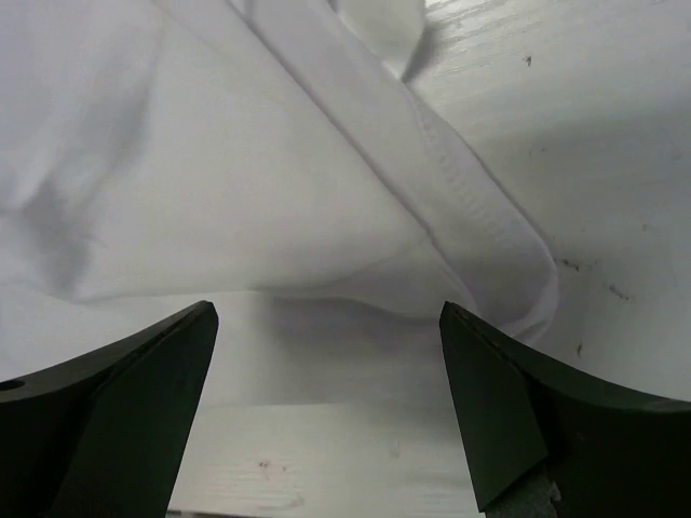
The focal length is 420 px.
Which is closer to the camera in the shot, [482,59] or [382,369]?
[482,59]

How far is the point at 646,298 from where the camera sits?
142mm

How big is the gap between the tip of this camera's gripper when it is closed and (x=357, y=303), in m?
0.027

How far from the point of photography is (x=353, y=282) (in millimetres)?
170

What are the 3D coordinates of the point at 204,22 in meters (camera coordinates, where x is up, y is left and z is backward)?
(0.085, 0.049, -0.146)

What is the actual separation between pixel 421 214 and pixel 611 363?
0.293 ft

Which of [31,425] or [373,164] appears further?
[373,164]

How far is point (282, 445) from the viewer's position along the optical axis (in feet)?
0.724

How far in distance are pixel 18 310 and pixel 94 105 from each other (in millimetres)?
141

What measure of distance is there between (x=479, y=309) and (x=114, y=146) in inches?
6.42

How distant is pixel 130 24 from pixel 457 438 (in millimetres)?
213

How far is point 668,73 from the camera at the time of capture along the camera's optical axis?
0.116 metres

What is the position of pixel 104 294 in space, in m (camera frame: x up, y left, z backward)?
(-0.015, 0.123, -0.214)

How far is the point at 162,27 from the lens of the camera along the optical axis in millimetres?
151

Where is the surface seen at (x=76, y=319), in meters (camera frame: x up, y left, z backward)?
(-0.030, 0.147, -0.228)

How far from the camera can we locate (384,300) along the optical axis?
0.556ft

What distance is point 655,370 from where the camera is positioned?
0.151 m

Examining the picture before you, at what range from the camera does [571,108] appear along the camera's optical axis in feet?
0.413

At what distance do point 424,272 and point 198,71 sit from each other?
11.2cm

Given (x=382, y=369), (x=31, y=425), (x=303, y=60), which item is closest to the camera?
(x=31, y=425)

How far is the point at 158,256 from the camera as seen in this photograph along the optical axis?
19.4cm

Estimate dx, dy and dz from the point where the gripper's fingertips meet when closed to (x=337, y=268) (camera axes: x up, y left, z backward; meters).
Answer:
(0.015, -0.003, -0.020)

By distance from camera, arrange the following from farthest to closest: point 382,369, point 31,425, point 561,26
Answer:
point 382,369 → point 561,26 → point 31,425

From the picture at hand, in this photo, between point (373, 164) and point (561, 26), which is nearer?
point (561, 26)

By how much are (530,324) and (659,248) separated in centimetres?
4.8

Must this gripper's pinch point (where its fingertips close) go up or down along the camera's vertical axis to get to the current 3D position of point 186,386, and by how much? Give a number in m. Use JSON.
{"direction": "down", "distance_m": 0.018}

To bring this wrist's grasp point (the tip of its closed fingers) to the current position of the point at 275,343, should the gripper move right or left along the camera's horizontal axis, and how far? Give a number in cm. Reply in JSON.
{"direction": "left", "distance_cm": 2.6}
